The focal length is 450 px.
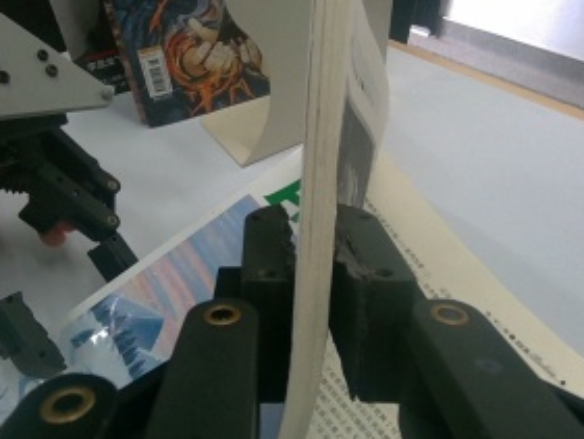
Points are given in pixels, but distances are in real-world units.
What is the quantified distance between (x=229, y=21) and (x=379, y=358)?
0.355m

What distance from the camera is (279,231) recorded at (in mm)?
102

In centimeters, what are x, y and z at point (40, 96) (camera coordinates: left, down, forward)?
(9.8, -4.8, 17.0)

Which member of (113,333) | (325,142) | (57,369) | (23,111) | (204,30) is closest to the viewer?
(325,142)

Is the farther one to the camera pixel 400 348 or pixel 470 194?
pixel 470 194

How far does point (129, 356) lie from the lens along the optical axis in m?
0.212

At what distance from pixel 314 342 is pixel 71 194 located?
18.8cm

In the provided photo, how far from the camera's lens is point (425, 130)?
372mm

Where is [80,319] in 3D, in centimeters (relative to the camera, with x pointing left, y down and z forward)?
(10.7, 5.1, 22.3)

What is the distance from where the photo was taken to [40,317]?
252mm

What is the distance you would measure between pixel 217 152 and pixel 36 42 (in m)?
0.192

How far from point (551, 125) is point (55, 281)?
15.11 inches

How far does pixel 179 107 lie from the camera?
1.284ft

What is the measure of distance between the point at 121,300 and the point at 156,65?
8.80 inches

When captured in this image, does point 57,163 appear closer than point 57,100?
No

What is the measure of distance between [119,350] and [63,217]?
74 millimetres

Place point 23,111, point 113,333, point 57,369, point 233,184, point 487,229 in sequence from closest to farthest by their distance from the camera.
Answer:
point 23,111 < point 57,369 < point 113,333 < point 487,229 < point 233,184

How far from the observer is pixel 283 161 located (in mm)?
338

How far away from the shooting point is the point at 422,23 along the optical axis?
1.889 meters

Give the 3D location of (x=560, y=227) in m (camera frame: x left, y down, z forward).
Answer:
(-0.167, 0.005, 0.291)

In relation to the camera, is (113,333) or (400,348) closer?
(400,348)

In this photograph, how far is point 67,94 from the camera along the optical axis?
0.587ft

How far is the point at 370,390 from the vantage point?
0.079 meters
